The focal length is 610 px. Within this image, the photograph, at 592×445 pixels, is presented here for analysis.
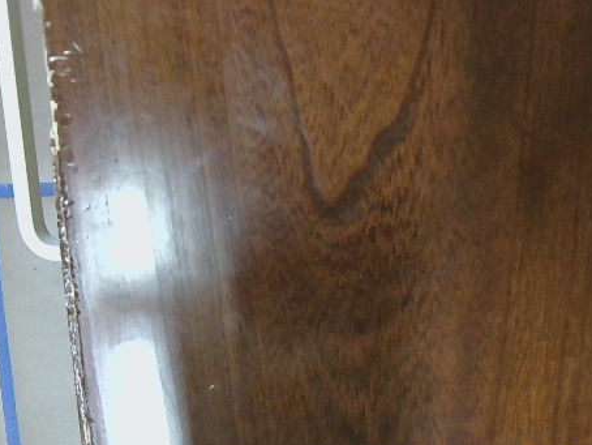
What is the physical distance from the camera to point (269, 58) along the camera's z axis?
0.655 feet

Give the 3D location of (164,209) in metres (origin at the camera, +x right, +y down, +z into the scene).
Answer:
(-0.045, -0.004, 0.210)

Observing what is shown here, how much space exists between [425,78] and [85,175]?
0.118 meters

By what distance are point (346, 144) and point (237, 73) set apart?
42 millimetres

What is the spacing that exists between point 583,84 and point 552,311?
0.078 metres

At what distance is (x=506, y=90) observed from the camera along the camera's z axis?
0.202 metres

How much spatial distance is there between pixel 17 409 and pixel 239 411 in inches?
11.22

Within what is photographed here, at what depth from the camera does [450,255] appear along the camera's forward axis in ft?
0.697

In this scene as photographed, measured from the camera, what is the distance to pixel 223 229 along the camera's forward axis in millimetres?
211

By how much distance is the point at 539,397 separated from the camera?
0.732 feet

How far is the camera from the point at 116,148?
0.206 m

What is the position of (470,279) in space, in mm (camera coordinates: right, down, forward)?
(61, 20, 214)

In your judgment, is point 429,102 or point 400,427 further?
point 400,427

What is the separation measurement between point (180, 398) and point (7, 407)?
27.8cm

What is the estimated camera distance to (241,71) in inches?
7.89

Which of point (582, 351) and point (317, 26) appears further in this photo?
point (582, 351)

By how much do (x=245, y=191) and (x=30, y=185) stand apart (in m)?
0.110

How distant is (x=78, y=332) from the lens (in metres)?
0.218

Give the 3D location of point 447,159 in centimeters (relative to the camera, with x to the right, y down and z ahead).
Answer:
(5.1, -2.1, 20.6)

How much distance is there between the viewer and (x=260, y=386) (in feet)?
0.727
